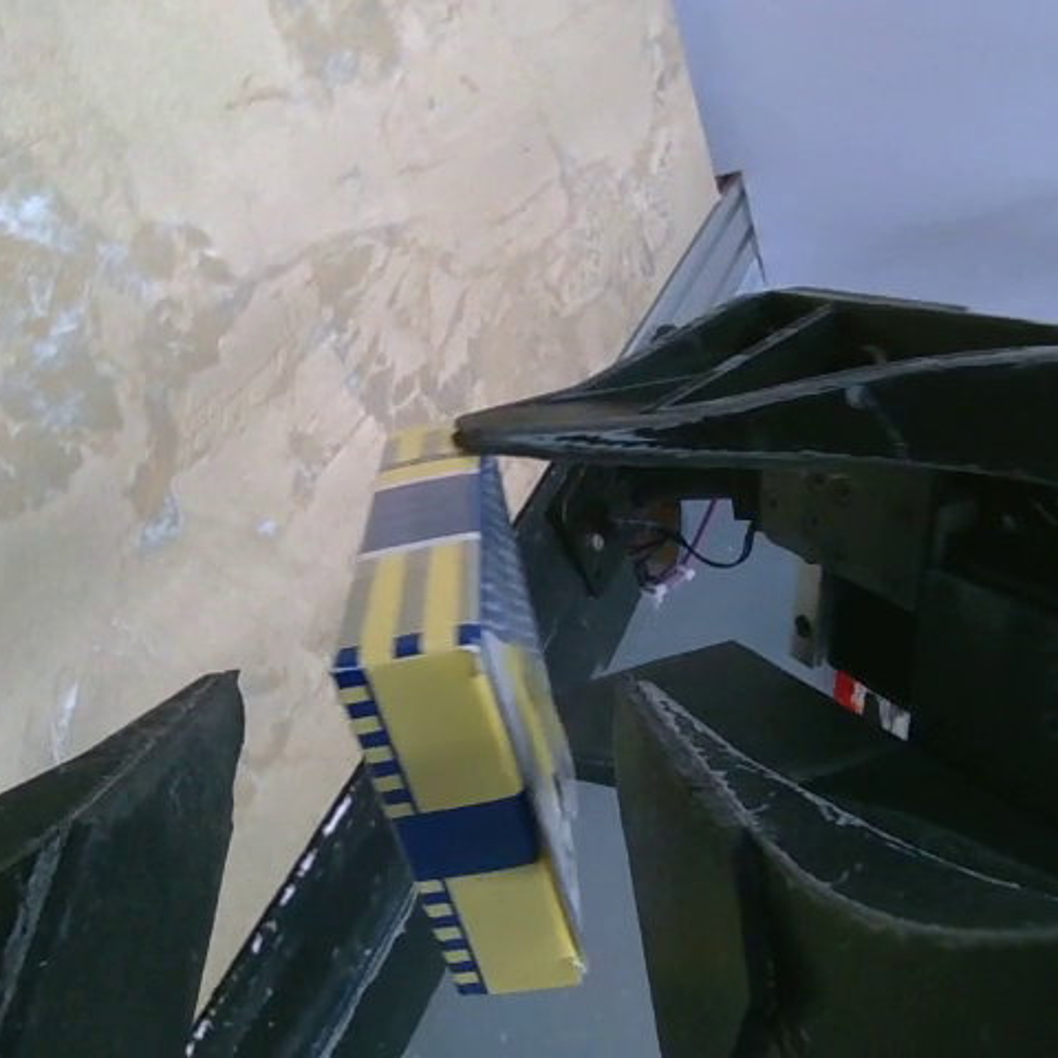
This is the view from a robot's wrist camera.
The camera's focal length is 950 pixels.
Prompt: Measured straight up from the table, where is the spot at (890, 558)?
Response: 22.6 centimetres

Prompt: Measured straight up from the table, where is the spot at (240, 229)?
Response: 0.0 centimetres

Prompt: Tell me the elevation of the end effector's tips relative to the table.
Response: 17.7 centimetres

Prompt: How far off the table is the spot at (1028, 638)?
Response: 25.2 centimetres

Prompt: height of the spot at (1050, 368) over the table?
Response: 25.7 centimetres

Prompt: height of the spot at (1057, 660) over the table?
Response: 25.7 centimetres

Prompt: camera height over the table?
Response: 26.8 centimetres

